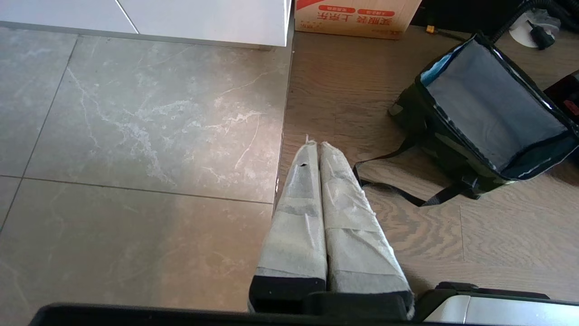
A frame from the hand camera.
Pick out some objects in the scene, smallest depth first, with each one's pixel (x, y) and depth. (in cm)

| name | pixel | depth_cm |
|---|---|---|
| white cabinet | [263, 22] | 63.9 |
| dark green cooler bag | [480, 117] | 75.1 |
| cardboard box | [381, 19] | 77.7 |
| black power plug | [543, 40] | 82.6 |

